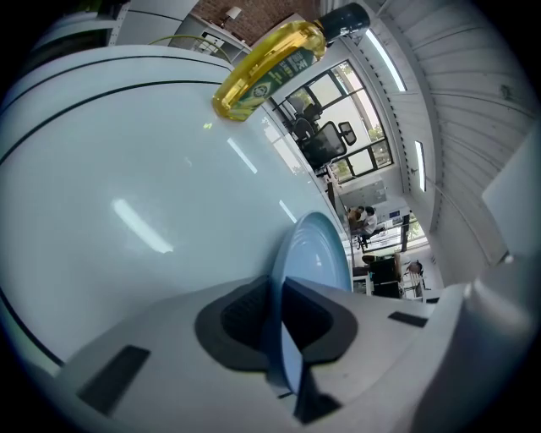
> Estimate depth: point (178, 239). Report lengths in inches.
2.9 inches
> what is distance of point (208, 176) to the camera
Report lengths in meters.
0.104 meters
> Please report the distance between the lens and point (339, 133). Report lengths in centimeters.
147.1 centimeters
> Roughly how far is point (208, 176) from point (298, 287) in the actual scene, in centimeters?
11.6 centimeters
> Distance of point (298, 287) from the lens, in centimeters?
8.3 centimeters
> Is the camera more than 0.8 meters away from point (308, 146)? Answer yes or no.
Yes
